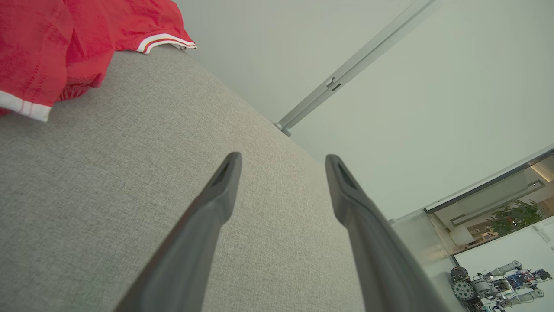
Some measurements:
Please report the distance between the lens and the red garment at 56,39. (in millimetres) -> 141 millimetres
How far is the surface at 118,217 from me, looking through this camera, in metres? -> 0.16 metres
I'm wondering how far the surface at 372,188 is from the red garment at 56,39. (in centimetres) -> 115 centimetres
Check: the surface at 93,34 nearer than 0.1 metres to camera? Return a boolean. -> false
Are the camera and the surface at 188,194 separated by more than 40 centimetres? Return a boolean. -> false
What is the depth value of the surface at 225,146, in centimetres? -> 29 centimetres
